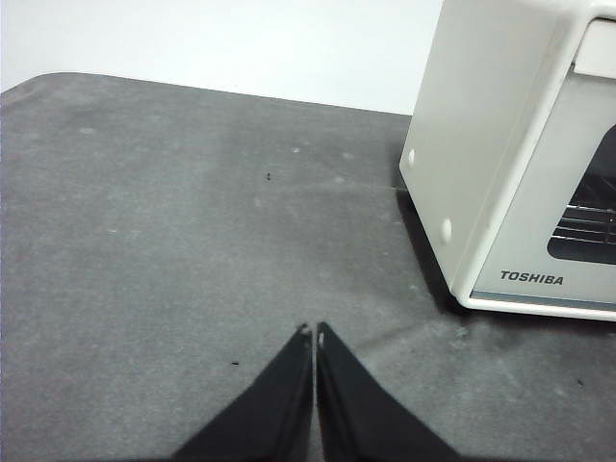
the surface at (283, 33) → the surface at (370, 360) length (cm): 52.3
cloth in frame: No.
bare counter position in the image: (193, 242)
